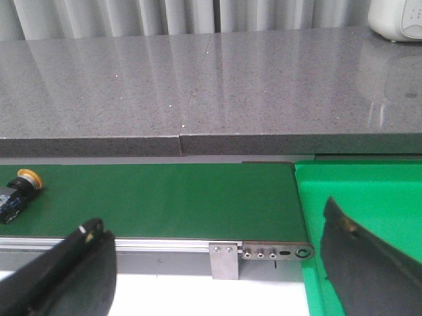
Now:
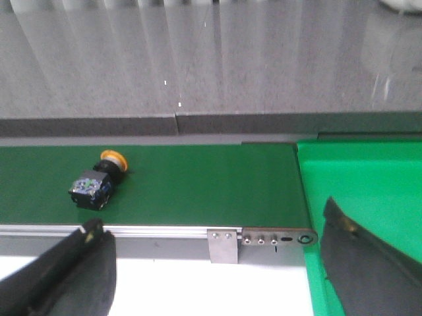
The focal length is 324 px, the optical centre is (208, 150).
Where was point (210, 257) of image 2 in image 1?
[212, 273]
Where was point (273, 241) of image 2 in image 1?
[272, 254]
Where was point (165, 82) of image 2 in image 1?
[169, 105]
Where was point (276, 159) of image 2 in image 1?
[275, 178]
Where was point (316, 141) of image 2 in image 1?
[313, 162]
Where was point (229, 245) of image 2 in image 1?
[230, 259]
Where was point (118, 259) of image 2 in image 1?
[119, 274]
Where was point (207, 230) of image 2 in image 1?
[209, 244]
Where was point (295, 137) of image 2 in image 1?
[293, 159]
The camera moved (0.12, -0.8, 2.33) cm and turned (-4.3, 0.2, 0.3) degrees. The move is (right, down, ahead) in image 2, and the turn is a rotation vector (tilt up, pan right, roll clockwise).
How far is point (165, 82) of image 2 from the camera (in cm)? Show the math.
Match in image 1: (169, 105)
Lens distortion: small
Without the rotation = (169, 105) rotated by (4.3, -0.2, -0.3) degrees = (167, 80)
Parallax in x = 167 - 165 = 2 px, too small to triangulate
Depth by eye: about 58.7 cm
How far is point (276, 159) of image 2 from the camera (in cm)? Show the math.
Match in image 1: (275, 178)
Lens distortion: small
Without the rotation = (275, 178) rotated by (4.3, -0.2, -0.3) degrees = (274, 153)
Parallax in y = 153 - 159 = -6 px, too small to triangulate
Depth by eye: about 44.0 cm
